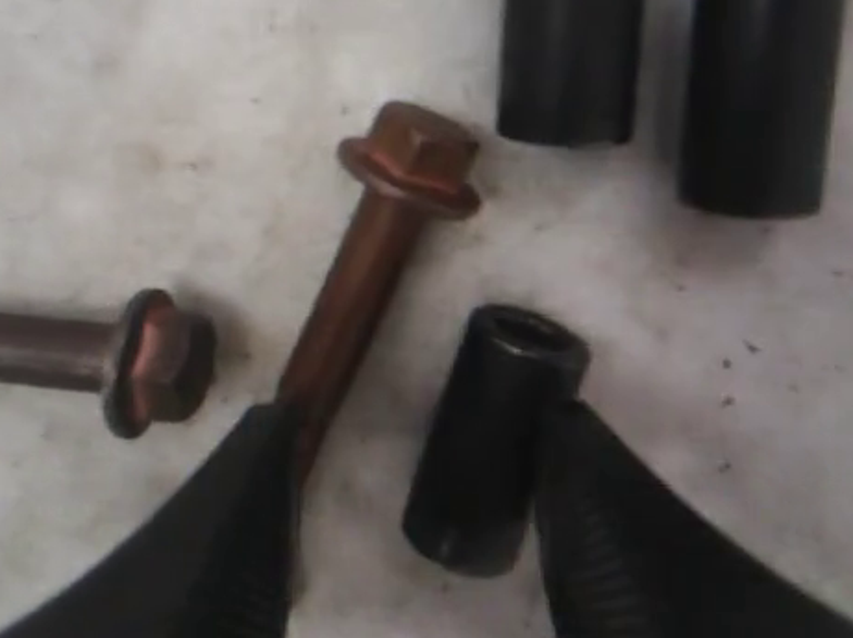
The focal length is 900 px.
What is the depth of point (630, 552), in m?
0.081
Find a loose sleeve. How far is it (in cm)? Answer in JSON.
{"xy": [493, 444], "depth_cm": 12.2}
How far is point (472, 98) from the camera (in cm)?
12.7
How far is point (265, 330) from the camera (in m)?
0.135
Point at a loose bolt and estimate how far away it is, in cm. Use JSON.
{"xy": [376, 257], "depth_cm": 12.0}
